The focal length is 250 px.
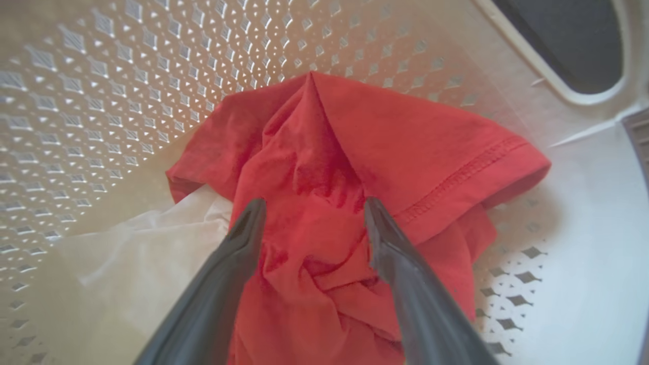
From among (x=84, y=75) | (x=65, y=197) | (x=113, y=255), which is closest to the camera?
(x=84, y=75)

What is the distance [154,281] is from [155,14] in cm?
15.7

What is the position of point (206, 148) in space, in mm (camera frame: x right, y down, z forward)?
(-72, -17, 153)

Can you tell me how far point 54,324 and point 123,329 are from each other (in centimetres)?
3.9

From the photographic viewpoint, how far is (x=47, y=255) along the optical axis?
0.460 feet

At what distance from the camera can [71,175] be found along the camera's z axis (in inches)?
4.76

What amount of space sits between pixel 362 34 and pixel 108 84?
0.398ft

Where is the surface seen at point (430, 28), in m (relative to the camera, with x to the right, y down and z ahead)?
(0.048, -0.066, 0.108)

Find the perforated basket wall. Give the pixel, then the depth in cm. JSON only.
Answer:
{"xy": [127, 75], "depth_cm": 10.9}

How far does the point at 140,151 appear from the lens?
14.8 cm

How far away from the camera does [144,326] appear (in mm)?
158

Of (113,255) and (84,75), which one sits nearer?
(84,75)

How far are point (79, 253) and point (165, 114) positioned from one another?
0.107 metres

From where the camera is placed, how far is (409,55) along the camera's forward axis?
12.2cm

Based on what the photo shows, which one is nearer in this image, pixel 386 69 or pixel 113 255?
pixel 386 69

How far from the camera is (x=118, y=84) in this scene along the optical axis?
0.109 meters

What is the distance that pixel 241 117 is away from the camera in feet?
0.492

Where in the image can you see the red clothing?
(405,142)

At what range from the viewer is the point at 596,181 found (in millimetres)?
96
